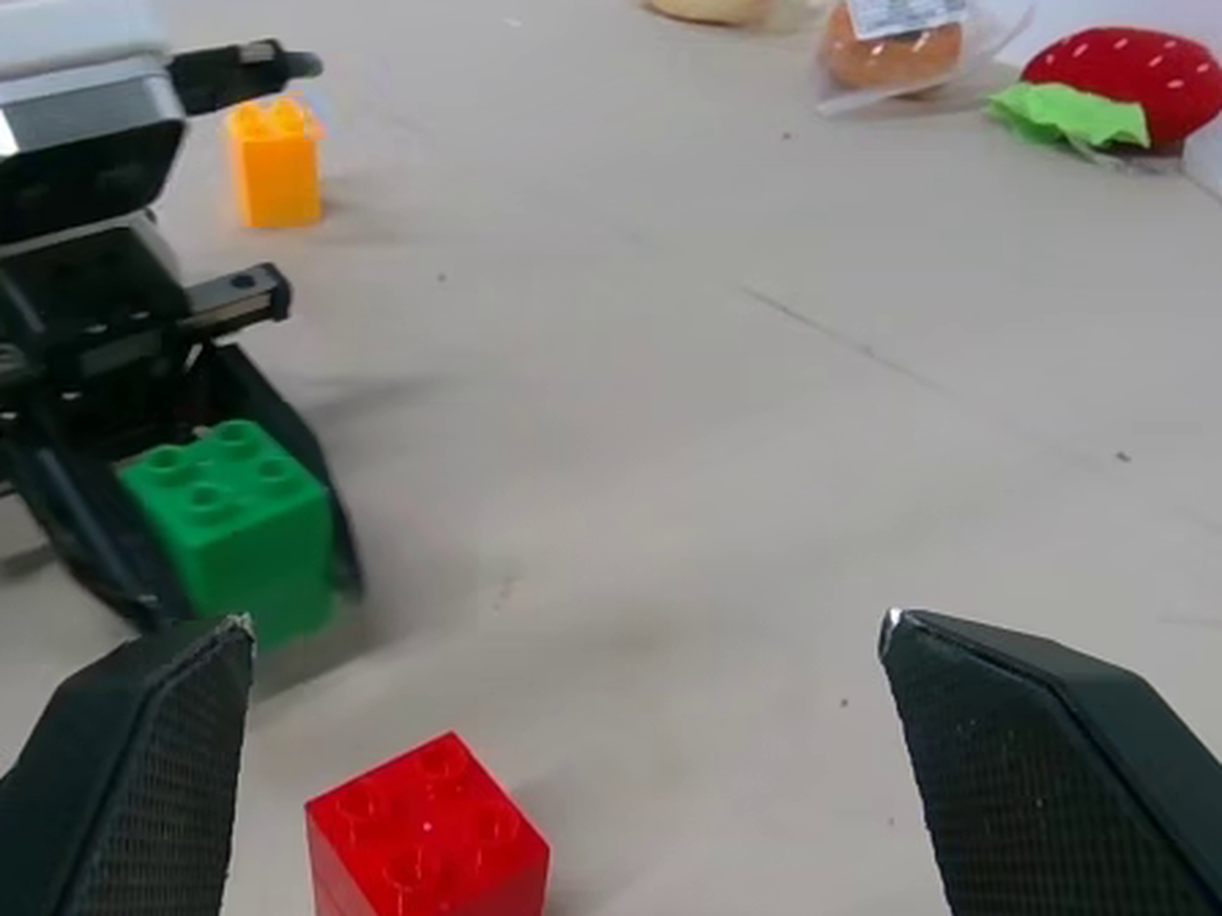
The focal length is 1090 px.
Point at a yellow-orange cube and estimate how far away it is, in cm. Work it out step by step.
Location: (274, 135)
Edges: (233, 162), (315, 162)
Size in the image = 315 − 233 = 82 px
Physical size ≈ 3.2 cm
Distance = focal length × physical size / size in the image = 1090 × 3.2 / 82 = 42.5 cm
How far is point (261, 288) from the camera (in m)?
0.269
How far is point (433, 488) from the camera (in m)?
0.294
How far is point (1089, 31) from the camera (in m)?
0.562
